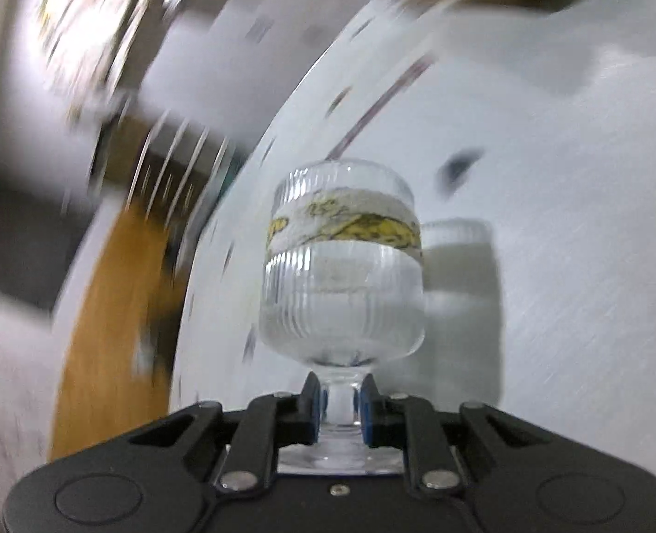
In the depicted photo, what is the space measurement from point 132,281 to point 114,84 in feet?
2.57

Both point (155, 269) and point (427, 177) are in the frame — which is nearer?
point (427, 177)

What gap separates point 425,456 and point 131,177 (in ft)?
4.34

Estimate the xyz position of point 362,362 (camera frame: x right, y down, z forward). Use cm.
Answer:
(1.1, 3.1, 10.7)

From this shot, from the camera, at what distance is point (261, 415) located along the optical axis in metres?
0.08

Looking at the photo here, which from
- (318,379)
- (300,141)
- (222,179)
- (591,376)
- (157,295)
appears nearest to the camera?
(591,376)

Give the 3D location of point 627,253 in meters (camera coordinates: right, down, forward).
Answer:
(0.089, -0.006, 0.074)

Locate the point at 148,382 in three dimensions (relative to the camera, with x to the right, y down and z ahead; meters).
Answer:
(-0.654, 0.402, 1.073)

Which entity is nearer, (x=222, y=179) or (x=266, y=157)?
(x=266, y=157)

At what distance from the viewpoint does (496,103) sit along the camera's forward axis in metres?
0.14

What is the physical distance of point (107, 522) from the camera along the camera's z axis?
35 mm

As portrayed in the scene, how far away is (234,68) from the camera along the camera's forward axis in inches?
39.18

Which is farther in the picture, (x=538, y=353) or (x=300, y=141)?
(x=300, y=141)

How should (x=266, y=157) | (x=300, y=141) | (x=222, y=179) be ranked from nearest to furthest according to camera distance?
1. (x=300, y=141)
2. (x=266, y=157)
3. (x=222, y=179)

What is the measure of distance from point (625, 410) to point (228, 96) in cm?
127.6

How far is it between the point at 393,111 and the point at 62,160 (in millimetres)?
1562

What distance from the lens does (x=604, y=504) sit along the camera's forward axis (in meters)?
0.03

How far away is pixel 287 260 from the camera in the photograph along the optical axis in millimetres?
108

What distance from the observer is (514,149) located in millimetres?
125

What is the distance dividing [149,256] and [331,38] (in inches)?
44.21

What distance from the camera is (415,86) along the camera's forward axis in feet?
0.70

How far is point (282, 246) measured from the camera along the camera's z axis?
0.11 meters

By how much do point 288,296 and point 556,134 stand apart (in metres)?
0.12
